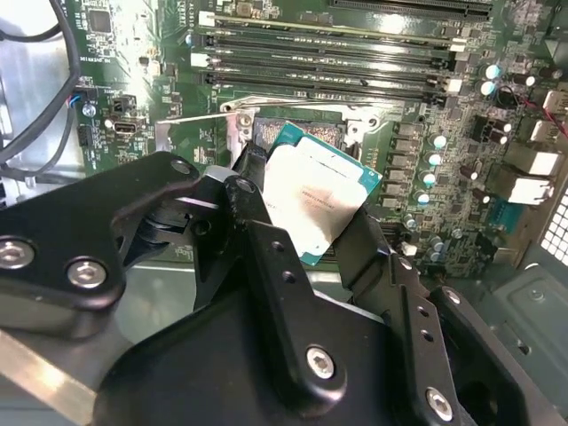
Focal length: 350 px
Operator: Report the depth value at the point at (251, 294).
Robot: 3.2 in
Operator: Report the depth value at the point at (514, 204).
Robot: 9.8 in
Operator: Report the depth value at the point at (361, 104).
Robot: 8.9 in
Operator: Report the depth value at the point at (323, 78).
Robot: 8.5 in
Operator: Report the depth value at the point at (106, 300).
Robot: 2.4 in
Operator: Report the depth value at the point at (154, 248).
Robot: 4.0 in
